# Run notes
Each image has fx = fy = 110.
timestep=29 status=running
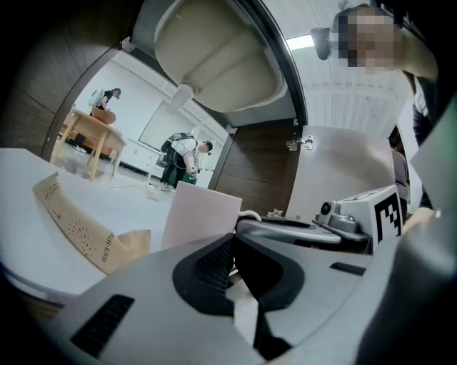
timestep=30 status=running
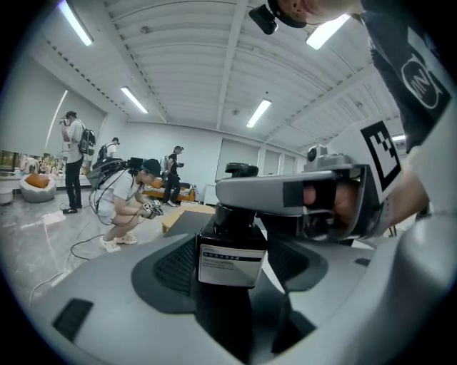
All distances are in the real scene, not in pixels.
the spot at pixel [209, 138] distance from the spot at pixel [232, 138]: 867 millimetres
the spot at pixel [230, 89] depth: 1906 millimetres
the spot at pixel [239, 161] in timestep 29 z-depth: 537 millimetres
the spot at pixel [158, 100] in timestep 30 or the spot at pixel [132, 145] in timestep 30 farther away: the spot at pixel [132, 145] in timestep 30
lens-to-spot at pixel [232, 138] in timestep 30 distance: 3955 millimetres
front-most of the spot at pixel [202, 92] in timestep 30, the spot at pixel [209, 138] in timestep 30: the spot at pixel [202, 92] in timestep 30
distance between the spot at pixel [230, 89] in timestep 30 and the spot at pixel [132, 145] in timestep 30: 3830 millimetres
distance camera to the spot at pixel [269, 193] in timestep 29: 391 millimetres
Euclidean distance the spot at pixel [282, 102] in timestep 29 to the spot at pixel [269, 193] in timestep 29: 393 millimetres
